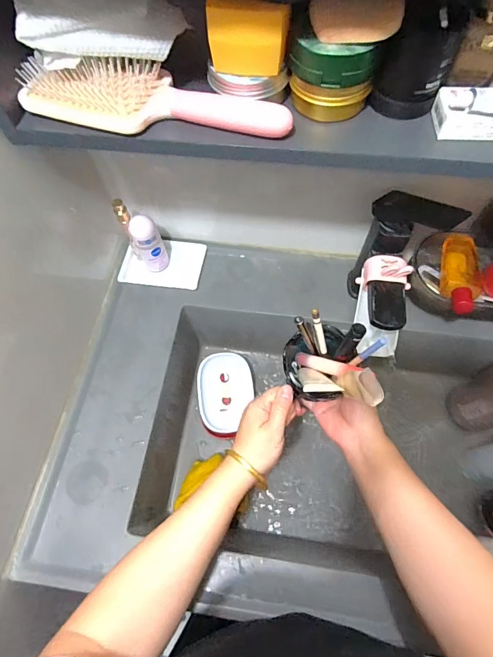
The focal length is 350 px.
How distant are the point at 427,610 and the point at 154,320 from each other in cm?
45.5

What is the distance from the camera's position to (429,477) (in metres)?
0.56

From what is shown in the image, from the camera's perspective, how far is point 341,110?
12.16 inches

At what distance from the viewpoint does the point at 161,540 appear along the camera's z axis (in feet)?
1.05

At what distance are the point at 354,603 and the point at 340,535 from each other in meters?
0.13

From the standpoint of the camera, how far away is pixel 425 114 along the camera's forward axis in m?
0.30

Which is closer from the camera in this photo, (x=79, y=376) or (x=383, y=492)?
(x=383, y=492)

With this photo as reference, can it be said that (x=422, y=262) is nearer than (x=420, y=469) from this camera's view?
Yes

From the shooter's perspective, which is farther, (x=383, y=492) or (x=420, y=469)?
(x=420, y=469)

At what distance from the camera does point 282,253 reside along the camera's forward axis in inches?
23.30

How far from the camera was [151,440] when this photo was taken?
476mm

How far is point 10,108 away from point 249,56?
206 millimetres

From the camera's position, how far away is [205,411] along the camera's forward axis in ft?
1.85

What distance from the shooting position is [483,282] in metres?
0.44

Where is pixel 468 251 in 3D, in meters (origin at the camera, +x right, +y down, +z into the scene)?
(0.278, -0.097, 0.445)

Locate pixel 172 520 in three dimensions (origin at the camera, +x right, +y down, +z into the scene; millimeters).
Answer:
(-69, 181, 334)

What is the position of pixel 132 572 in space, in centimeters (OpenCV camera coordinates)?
(-9.7, 20.9, 30.4)

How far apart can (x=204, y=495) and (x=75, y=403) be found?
23.8 centimetres

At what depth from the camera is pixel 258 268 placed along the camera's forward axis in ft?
1.91

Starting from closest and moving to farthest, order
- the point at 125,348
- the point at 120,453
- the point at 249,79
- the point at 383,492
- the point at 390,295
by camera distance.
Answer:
the point at 249,79 < the point at 383,492 < the point at 390,295 < the point at 120,453 < the point at 125,348

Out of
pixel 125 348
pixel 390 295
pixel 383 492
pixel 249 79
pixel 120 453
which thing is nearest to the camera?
pixel 249 79

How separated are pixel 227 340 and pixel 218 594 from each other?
13.94 inches

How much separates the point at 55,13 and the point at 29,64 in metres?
0.05
